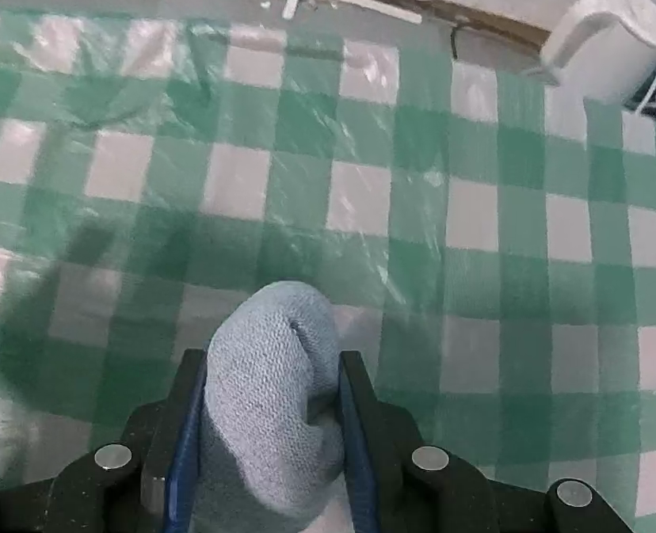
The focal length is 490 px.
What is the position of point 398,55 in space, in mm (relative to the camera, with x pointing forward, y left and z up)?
(240, -40, 111)

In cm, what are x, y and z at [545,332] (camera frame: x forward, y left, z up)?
(22.7, -11.0, -3.3)

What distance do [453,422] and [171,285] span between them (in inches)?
5.56

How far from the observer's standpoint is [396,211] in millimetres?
233

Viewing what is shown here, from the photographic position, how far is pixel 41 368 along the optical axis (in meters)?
0.185

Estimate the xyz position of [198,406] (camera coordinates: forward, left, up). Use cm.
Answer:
(9.6, 2.6, -2.9)

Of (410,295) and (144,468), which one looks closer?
(144,468)

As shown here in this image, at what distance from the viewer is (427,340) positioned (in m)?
0.220

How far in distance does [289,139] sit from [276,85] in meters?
0.031

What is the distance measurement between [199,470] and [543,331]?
18.9cm

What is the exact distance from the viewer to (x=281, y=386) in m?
0.098

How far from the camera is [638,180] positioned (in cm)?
25.1

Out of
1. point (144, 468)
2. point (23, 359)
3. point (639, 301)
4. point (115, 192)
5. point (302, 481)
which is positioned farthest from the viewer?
point (639, 301)

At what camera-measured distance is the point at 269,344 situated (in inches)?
4.10

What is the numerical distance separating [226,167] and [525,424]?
0.189 metres

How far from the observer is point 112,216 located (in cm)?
21.1

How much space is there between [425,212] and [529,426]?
0.381 feet

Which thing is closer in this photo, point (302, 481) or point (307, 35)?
point (302, 481)

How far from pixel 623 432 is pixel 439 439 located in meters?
0.107

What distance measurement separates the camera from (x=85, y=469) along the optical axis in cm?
6.8

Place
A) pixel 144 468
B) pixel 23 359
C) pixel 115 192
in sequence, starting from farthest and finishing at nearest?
1. pixel 115 192
2. pixel 23 359
3. pixel 144 468

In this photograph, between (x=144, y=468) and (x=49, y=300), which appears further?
(x=49, y=300)

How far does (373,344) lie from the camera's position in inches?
8.51
